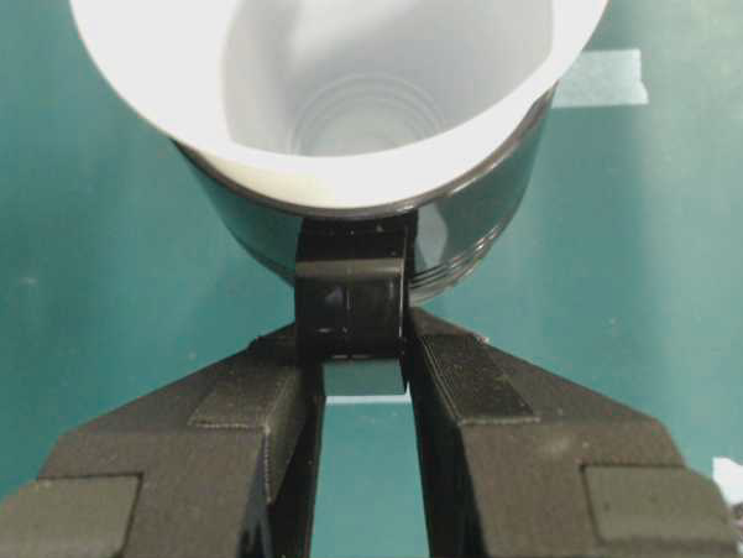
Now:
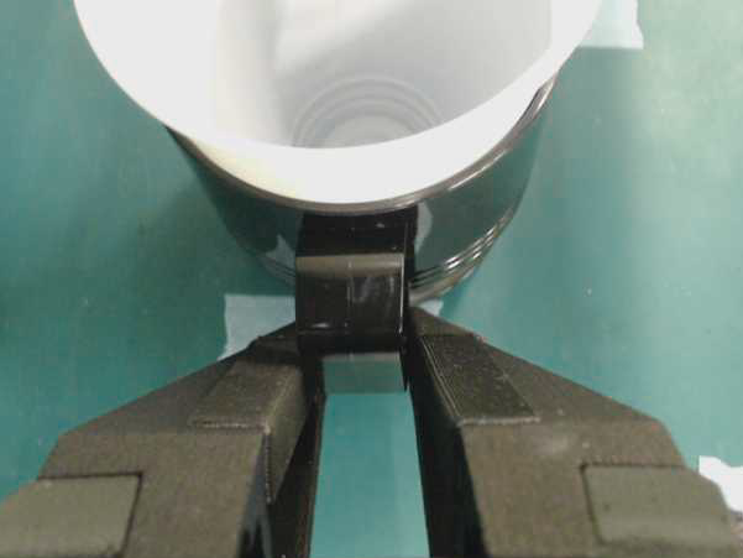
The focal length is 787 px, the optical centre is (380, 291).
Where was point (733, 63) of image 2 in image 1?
[728, 109]
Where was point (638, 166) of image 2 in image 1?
[647, 208]
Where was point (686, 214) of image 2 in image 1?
[692, 248]
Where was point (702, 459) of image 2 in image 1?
[715, 460]
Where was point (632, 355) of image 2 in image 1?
[650, 374]
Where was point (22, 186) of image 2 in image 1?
[127, 260]
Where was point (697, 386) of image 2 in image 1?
[708, 397]
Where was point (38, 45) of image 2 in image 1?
[129, 138]
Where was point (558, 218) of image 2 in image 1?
[579, 258]
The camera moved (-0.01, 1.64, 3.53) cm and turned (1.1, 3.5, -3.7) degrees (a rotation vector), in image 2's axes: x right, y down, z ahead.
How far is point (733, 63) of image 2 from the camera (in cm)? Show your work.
Same point in image 1: (728, 109)
Lens distortion: small
Corrected for the turn = (728, 109) rotated by (-1.1, -3.5, 3.7) degrees = (681, 150)
Parallax in y = 150 − 63 = 87 px
Pixels from centre = 150 − 291 = -141 px
Depth = (focal length × move down − pixels from centre × move ahead) / parallax = (787 × 1.64 − (-141) × 3.53) / 87 = (1290.68 − (-497.73)) / 87 = 1788.41 / 87 = 20.6 cm
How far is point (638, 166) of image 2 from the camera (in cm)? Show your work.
Same point in image 1: (647, 208)
Lens distortion: small
Corrected for the turn = (647, 208) rotated by (-1.1, -3.5, 3.7) degrees = (598, 240)
Parallax in y = 240 − 166 = 74 px
Pixels from centre = 240 − 291 = -51 px
Depth = (focal length × move down − pixels from centre × move ahead) / parallax = (787 × 1.64 − (-51) × 3.53) / 74 = (1290.68 − (-180.03)) / 74 = 1470.71 / 74 = 19.9 cm
